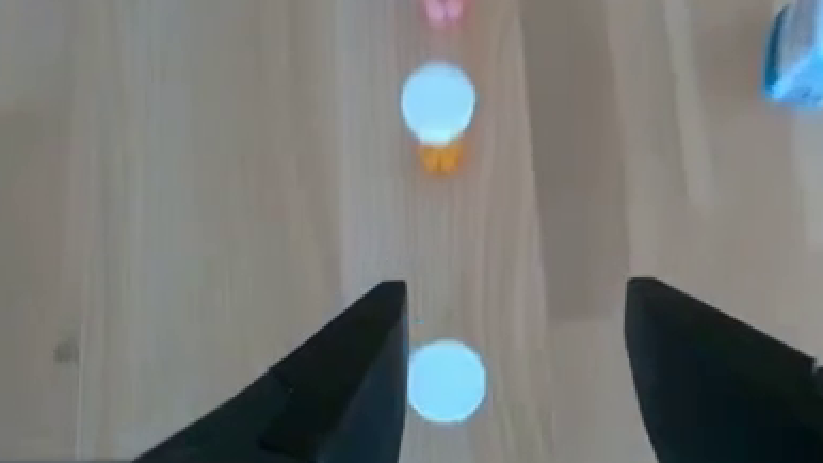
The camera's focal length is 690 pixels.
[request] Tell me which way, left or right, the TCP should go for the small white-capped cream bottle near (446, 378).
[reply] left
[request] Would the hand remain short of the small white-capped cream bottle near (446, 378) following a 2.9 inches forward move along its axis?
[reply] Yes.
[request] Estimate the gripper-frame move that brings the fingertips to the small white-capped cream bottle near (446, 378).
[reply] 0.5 inches left, 3.3 inches down and 3.9 inches forward.
